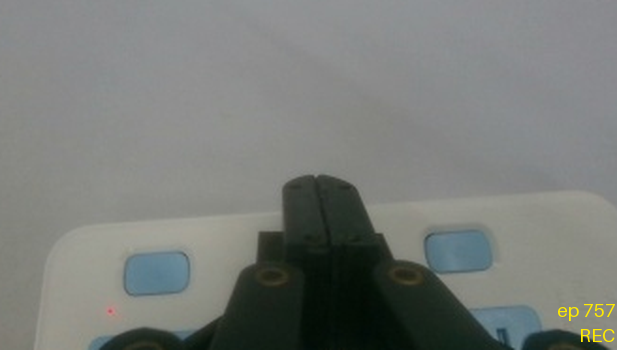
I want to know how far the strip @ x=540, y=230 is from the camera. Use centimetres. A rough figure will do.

Around 12cm

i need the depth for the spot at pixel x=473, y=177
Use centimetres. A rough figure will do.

Around 16cm

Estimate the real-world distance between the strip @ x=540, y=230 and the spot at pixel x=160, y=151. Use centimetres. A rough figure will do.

Around 13cm

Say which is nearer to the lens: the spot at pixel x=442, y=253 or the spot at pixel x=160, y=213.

The spot at pixel x=442, y=253

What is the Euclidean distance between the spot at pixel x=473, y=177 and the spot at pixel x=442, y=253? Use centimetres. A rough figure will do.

Around 5cm

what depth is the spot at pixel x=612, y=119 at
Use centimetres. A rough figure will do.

Around 17cm

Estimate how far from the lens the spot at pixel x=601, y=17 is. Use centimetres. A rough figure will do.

Around 19cm

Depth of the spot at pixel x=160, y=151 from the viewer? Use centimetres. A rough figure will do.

Around 16cm

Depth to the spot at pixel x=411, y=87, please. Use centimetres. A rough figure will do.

Around 17cm

